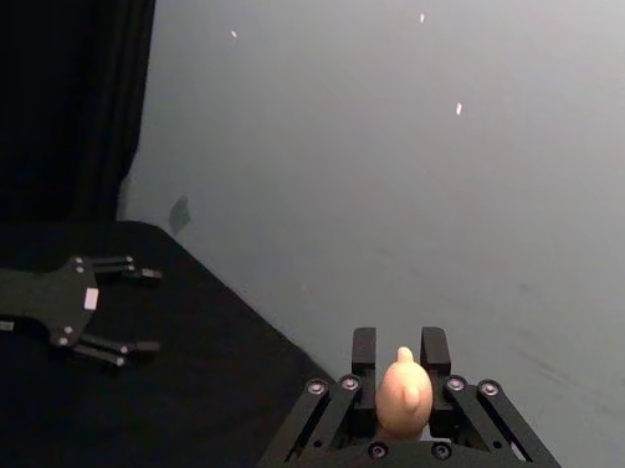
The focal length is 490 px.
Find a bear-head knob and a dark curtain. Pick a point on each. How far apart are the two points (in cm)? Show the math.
Bear-head knob: at (404, 392), depth ≈ 12.8 cm
Dark curtain: at (56, 52), depth ≈ 86.3 cm
Offset in the image plane ≈ 64.8 cm
Depth offset = 86.3 - 12.8 = 73.5 cm
Total distance = √(offset in the image plane² + depth offset²) = √(64.8² + 73.5²) = 98.0 cm
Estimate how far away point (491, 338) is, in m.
0.481
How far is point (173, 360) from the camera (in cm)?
55.5
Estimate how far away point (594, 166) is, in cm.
42.2
